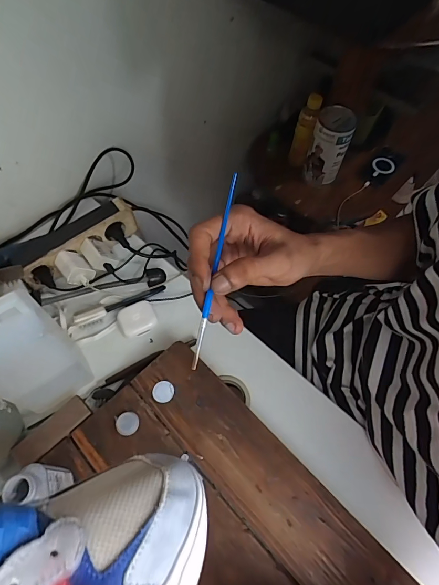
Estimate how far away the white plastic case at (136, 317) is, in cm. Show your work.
Edges: (118, 327), (154, 312)
Physical size ~ 5.8 cm
Size in the image = sqrt((154 - 118)**2 + (327 - 312)**2) = 39 px
Focal length ~ 360 px
Depth = focal length * physical size / size in the image = 360 * 5.8 / 39 = 53.5 cm
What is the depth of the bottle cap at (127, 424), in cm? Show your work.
Edges: (127, 411), (127, 436)
Physical size ~ 3.1 cm
Size in the image = 436 - 411 = 25 px
Depth = focal length * physical size / size in the image = 360 * 3.1 / 25 = 44.6 cm
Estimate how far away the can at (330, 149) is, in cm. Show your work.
Edges: (342, 106), (316, 185)
Physical size ~ 19.7 cm
Size in the image = sqrt((342 - 316)**2 + (185 - 106)**2) = 83 px
Depth = focal length * physical size / size in the image = 360 * 19.7 / 83 = 85.4 cm
